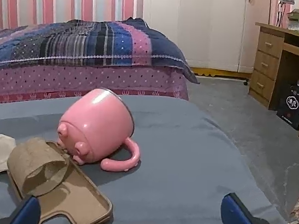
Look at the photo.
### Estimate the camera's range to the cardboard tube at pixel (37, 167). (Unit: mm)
That's 193 mm.

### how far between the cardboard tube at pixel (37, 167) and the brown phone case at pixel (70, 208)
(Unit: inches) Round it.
2 in

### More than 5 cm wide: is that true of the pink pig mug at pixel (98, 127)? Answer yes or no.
Yes

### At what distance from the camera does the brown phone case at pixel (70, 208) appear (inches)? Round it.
It's roughly 8 in from the lens.

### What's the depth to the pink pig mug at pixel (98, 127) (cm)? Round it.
Looks like 24 cm.

